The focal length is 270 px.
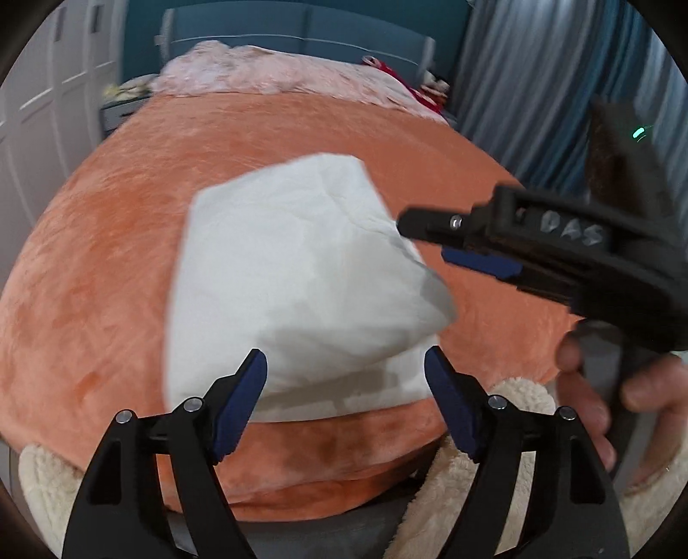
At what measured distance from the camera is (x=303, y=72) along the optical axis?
1078mm

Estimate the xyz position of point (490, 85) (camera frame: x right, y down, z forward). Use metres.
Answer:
(1.107, -1.461, 1.378)

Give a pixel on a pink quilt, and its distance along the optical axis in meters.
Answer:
[267, 72], 1.011 meters

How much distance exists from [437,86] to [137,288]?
2.44m

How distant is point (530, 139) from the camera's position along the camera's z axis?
1.22 meters

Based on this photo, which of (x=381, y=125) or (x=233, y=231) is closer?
(x=233, y=231)

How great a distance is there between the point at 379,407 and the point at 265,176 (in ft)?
0.91

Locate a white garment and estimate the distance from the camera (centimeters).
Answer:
[292, 280], 19.6 centimeters

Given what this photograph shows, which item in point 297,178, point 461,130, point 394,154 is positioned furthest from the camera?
point 461,130

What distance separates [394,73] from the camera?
4.571ft

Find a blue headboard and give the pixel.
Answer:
(300, 26)

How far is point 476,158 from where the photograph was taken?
100.9cm

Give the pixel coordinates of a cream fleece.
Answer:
(455, 494)

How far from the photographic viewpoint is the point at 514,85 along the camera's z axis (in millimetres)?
1165

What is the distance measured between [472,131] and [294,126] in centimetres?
165.5

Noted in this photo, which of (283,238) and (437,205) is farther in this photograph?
(437,205)

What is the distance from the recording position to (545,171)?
117.2 centimetres

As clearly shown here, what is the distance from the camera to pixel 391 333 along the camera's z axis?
0.552 feet

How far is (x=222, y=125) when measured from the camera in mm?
668

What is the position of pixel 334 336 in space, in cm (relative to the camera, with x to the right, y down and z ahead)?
(-0.7, 3.8, 17.0)

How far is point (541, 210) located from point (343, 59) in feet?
6.29
